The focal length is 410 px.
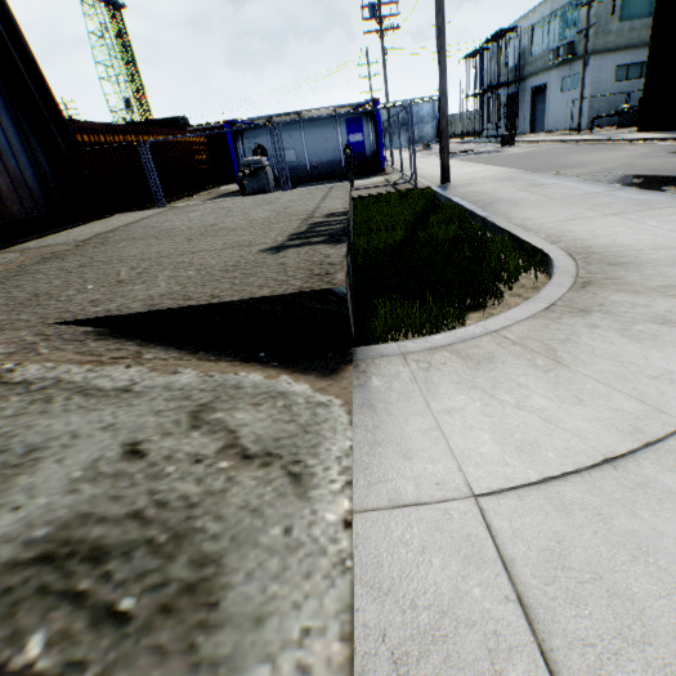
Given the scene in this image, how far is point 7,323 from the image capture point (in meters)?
3.23

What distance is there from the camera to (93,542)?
1559 millimetres

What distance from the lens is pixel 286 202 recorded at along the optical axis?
8.12m

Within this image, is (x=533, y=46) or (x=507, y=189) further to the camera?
(x=533, y=46)

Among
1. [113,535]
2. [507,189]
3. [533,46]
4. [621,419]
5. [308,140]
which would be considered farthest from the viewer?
[533,46]

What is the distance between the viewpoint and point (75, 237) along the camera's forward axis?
24.8 ft

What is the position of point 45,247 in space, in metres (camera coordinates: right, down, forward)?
(-4.67, -1.46, 6.84)

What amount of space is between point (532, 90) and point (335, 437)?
46.4m

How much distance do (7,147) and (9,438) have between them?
8.67 m

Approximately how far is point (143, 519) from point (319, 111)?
20.2m

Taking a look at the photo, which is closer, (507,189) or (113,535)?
(113,535)

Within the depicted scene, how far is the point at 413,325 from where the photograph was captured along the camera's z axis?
3.39 m

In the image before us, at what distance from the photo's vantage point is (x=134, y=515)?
1.67 metres

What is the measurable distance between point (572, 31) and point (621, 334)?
3850 cm

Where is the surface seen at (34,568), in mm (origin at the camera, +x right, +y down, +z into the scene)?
(-1019, 774, 1463)

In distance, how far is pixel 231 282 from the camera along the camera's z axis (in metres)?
3.39

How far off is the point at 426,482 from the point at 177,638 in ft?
3.49

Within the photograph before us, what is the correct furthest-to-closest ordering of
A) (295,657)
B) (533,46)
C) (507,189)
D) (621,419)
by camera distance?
(533,46) → (507,189) → (621,419) → (295,657)

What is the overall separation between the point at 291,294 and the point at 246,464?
1.33 m

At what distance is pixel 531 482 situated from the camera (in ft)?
5.67

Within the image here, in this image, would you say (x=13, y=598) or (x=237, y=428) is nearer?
(x=13, y=598)

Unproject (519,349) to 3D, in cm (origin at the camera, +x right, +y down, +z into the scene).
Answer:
(123, 7, 272)

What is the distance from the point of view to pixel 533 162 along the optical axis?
1562cm
